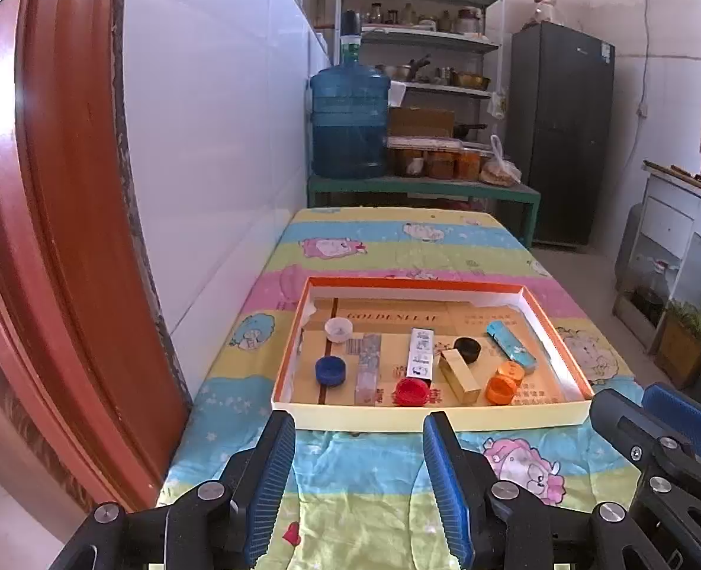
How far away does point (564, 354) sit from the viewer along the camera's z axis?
34.9 centimetres

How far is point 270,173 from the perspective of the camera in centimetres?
65.4

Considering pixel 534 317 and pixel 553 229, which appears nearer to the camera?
pixel 534 317

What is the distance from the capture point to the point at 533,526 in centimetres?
5.7

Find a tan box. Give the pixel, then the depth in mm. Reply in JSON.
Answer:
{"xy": [459, 374], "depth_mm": 335}

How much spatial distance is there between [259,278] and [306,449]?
1.145 ft

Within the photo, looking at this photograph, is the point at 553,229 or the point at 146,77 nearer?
the point at 146,77

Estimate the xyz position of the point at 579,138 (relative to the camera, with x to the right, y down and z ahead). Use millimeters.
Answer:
(1406, -960, 1834)

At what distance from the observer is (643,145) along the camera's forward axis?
5.320 feet

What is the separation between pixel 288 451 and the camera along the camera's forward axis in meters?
0.106

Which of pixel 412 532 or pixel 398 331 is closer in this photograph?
pixel 412 532

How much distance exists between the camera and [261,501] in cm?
7.6

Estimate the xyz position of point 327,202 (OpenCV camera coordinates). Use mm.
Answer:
(-84, -304, 1321)

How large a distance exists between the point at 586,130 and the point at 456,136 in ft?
2.840

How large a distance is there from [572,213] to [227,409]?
243.0 cm

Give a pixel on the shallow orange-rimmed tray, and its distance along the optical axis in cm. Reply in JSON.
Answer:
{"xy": [396, 416], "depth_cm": 28.3}

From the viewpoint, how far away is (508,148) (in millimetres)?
2131

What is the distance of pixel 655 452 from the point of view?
7.5cm

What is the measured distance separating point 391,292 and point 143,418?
34.1 centimetres
